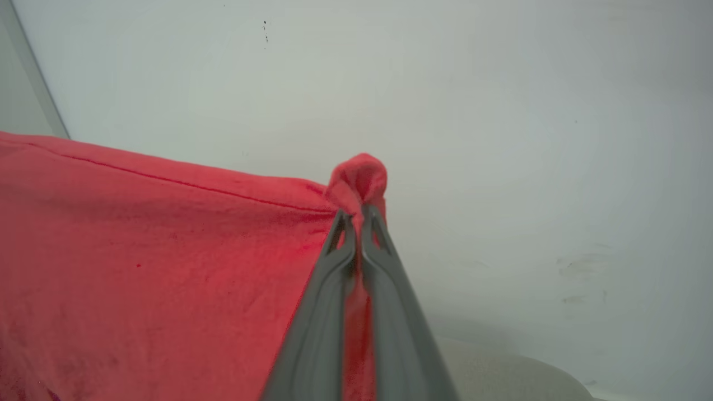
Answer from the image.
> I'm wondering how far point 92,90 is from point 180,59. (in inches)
about 13.6 inches
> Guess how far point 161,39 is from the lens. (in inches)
about 22.8 inches
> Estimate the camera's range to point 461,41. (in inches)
about 17.0 inches
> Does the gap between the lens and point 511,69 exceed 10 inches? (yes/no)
yes
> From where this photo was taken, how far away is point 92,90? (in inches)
about 27.7 inches
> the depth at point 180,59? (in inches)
about 23.1 inches
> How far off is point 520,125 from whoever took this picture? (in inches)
about 18.1 inches
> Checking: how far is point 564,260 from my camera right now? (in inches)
about 21.4 inches
